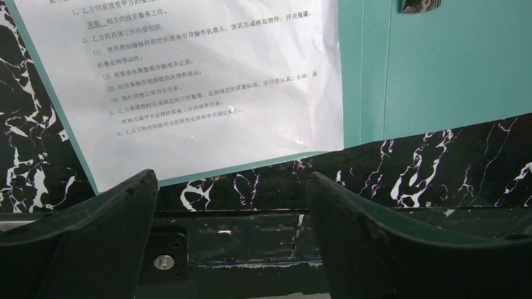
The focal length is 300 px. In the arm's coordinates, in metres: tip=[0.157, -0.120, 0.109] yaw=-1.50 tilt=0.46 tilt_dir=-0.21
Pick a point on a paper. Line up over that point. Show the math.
Paper: pixel (187, 60)
Going straight down, the gripper lands at: (216, 114)
Offset right in the picture ≈ -0.020 m
Offset up in the picture ≈ 0.042 m
Picture right, in the arm's axes = (cos(yaw), sin(yaw)) = (cos(-1.50), sin(-1.50)) = (0.071, -0.997)
Picture up, in the arm's axes = (-sin(yaw), cos(yaw)) = (0.997, 0.071)
Move = offset right × picture right + offset up × picture up = -0.020 × (0.071, -0.997) + 0.042 × (0.997, 0.071) = (0.040, 0.023) m
Target = tip + move = (0.157, -0.120) + (0.040, 0.023) = (0.197, -0.097) m
Distance to move = √(0.040² + 0.023²) = 0.046 m
Lined up already (within 0.02 m)? 0.046 ≥ 0.02, so no
